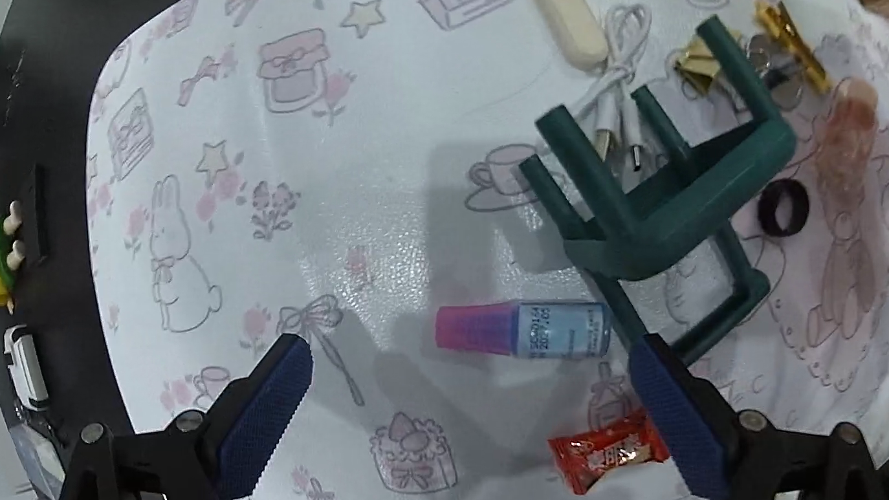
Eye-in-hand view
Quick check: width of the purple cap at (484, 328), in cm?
About 1.5 cm
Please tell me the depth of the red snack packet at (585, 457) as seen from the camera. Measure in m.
About 0.123 m
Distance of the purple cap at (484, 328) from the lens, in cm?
About 12.4 cm
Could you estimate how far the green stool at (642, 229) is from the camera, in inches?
About 2.9 in
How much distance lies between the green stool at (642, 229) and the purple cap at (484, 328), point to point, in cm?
About 6.6 cm
